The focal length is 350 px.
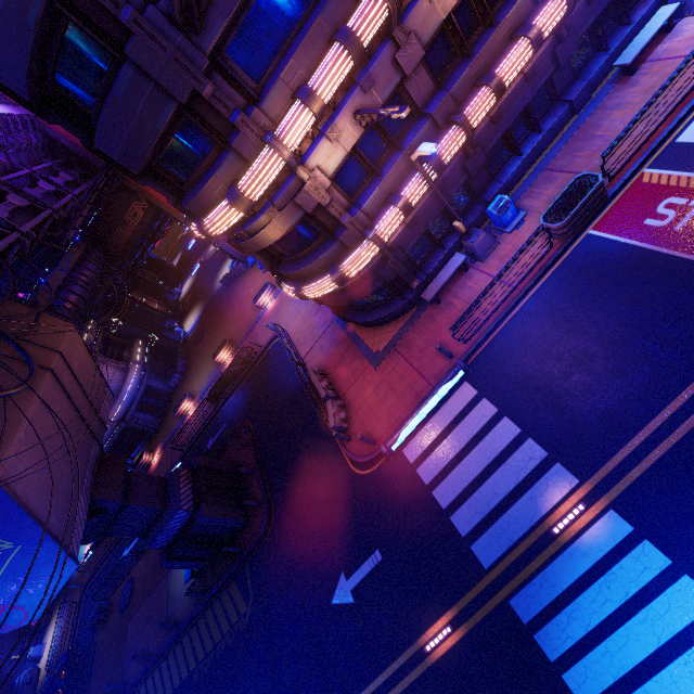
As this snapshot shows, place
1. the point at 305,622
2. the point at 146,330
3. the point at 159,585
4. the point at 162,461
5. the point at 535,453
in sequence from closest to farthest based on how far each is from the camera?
the point at 535,453
the point at 305,622
the point at 159,585
the point at 162,461
the point at 146,330

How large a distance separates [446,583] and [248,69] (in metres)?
17.0

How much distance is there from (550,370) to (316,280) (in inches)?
371

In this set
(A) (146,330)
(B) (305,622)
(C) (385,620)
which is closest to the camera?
(C) (385,620)

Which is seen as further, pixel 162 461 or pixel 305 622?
pixel 162 461

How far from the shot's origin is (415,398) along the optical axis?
47.5ft

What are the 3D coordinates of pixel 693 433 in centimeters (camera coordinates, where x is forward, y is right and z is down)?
(852, 851, 212)

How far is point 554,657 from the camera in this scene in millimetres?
8555

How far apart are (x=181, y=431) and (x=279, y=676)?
716 inches

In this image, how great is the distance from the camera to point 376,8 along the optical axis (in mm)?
9672

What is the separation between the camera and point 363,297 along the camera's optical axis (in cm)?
1717

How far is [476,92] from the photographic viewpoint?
12.4m

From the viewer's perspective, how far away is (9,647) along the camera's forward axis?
100 ft

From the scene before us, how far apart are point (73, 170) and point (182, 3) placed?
2660cm

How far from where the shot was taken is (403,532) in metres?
12.6

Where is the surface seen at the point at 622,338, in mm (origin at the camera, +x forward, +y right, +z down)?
(10398, 8270, -244)

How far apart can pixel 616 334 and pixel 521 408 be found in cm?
356

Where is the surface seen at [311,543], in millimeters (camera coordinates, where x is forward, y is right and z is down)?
(15320, -1556, 8689)

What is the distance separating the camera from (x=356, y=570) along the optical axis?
13.3 metres

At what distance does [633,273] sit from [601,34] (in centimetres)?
1126

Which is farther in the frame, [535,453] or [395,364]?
[395,364]

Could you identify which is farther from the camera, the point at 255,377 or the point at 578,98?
the point at 255,377

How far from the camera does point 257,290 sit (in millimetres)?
31859
